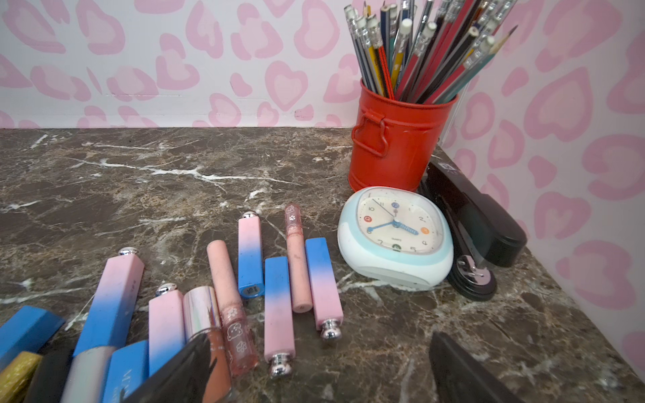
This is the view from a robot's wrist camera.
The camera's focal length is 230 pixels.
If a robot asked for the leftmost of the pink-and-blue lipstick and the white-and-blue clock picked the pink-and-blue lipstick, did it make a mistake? no
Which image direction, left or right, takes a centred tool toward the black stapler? right
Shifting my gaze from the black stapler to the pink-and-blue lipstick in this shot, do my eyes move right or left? left
